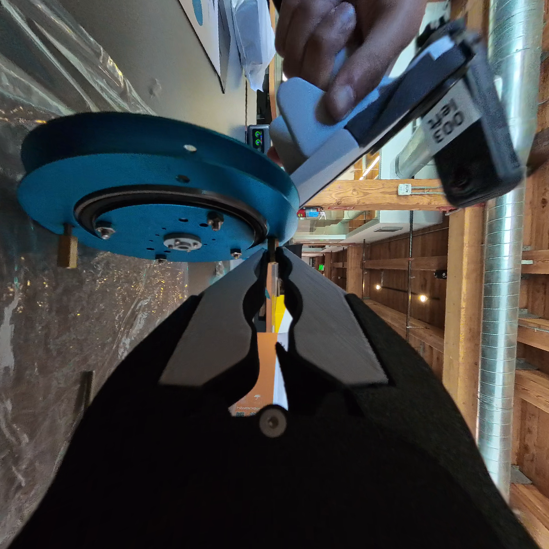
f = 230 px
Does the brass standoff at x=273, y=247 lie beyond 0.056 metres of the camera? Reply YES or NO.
YES
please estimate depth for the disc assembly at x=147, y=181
It's roughly 0.08 metres from the lens.
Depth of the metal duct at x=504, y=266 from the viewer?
That's 2.15 metres.
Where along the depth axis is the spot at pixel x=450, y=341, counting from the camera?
Estimated at 2.77 metres.
